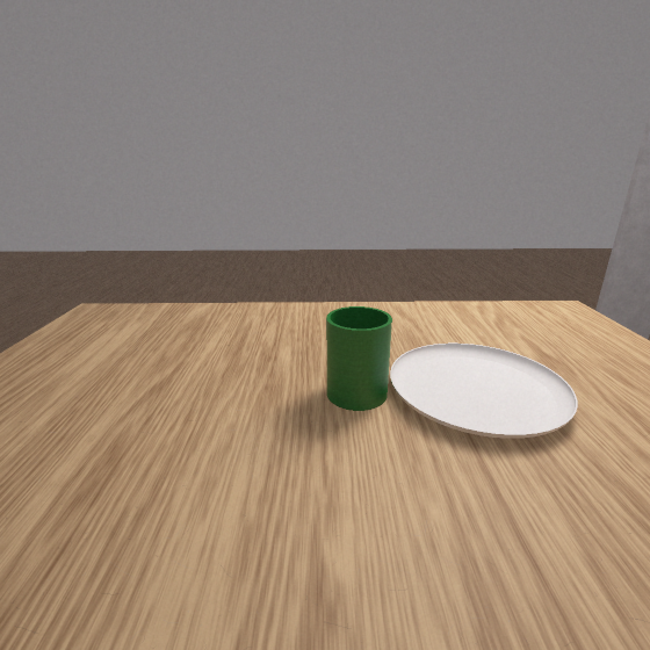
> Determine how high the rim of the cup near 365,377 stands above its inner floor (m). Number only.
0.084
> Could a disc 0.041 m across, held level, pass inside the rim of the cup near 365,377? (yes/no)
yes
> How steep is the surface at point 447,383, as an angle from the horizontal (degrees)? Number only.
0
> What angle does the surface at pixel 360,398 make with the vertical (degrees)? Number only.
0
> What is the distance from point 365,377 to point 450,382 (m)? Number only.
0.117
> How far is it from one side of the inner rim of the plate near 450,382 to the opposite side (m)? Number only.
0.180
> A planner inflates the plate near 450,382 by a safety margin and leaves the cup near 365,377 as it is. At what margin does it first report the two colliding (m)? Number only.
0.004
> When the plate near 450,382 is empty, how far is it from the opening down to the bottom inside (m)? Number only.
0.012
